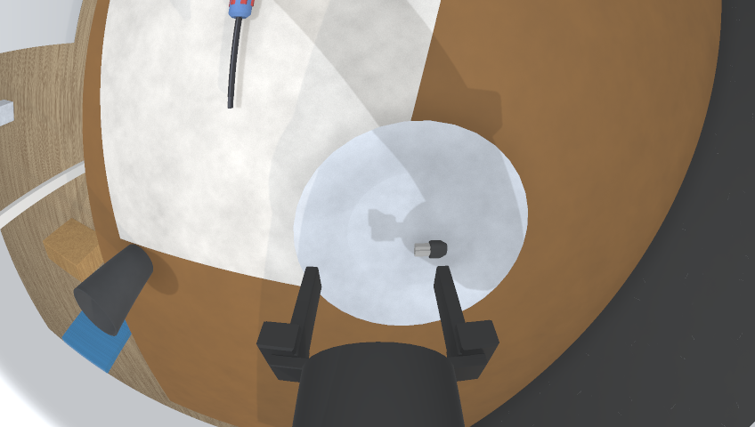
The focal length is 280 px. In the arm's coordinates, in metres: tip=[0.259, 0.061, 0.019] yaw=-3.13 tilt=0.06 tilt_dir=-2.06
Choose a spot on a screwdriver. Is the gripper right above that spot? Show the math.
Screwdriver: pixel (239, 13)
Going straight down, the gripper lands at: (373, 200)
Gap right in the image ≈ -0.105 m
Gap up in the image ≈ 0.172 m
Image right, in the arm's axes = (cos(yaw), sin(yaw)) = (cos(-3.13), sin(-3.13)) = (-1.000, -0.012)
Image up, in the arm's axes = (-sin(yaw), cos(yaw)) = (0.012, -1.000)
Move = gap right × image right + gap up × image up = -0.105 × (-1.000, -0.012) + 0.172 × (0.012, -1.000) = (0.107, -0.171) m
Goal = tip + move = (0.259, 0.061) + (0.107, -0.171) = (0.366, -0.110) m
Length of the move = √(0.107² + (-0.171)²) = 0.202 m
Lined up (within 0.02 m)? 0.202 ≥ 0.02, so no
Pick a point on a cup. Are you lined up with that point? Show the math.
Cup: pixel (114, 288)
Going straight down, the gripper lands at: (373, 200)
Gap right in the image ≈ -0.302 m
Gap up in the image ≈ -0.066 m
Image right, in the arm's axes = (cos(yaw), sin(yaw)) = (cos(-3.13), sin(-3.13)) = (-1.000, -0.012)
Image up, in the arm's axes = (-sin(yaw), cos(yaw)) = (0.012, -1.000)
Move = gap right × image right + gap up × image up = -0.302 × (-1.000, -0.012) + (-0.066) × (0.012, -1.000) = (0.301, 0.070) m
Goal = tip + move = (0.259, 0.061) + (0.301, 0.070) = (0.560, 0.131) m
Length of the move = √(0.301² + 0.070²) = 0.309 m
Lined up (within 0.02 m)? 0.309 ≥ 0.02, so no
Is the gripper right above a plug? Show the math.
Plug: pixel (431, 249)
Going straight down, the gripper lands at: (373, 200)
Gap right in the image ≈ 0.055 m
Gap up in the image ≈ -0.047 m
Image right, in the arm's axes = (cos(yaw), sin(yaw)) = (cos(-3.13), sin(-3.13)) = (-1.000, -0.012)
Image up, in the arm's axes = (-sin(yaw), cos(yaw)) = (0.012, -1.000)
Move = gap right × image right + gap up × image up = 0.055 × (-1.000, -0.012) + (-0.047) × (0.012, -1.000) = (-0.056, 0.046) m
Goal = tip + move = (0.259, 0.061) + (-0.056, 0.046) = (0.203, 0.107) m
Length of the move = √((-0.056)² + 0.046²) = 0.072 m
Lined up (within 0.02 m)? 0.072 ≥ 0.02, so no
